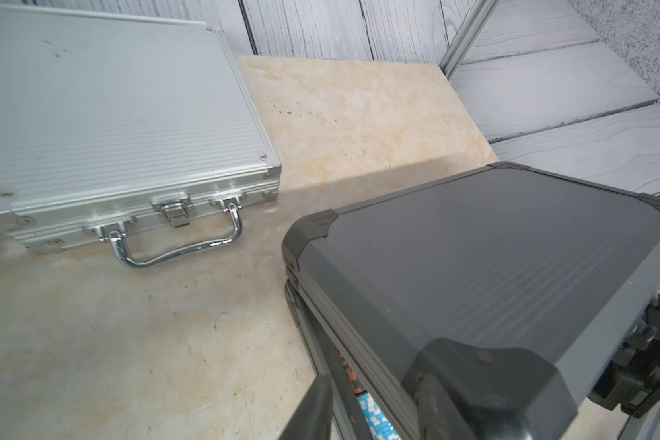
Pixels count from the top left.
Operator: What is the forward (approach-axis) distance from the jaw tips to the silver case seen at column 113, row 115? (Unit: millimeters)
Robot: 183
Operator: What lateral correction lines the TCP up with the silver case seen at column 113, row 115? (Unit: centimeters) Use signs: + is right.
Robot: -21.6
